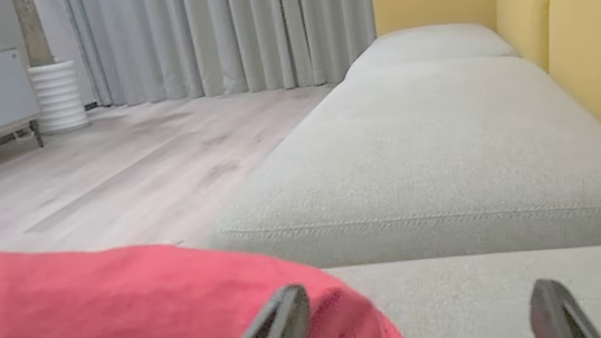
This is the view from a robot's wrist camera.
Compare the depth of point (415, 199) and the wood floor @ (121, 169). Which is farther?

It's the wood floor @ (121, 169).

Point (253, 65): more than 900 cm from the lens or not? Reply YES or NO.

NO

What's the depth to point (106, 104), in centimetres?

Approximately 421.7 cm.

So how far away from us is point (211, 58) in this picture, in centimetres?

Maybe 396.9 cm.

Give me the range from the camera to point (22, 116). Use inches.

That's 120.0 in.

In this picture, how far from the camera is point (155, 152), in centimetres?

About 265.0 cm from the camera.

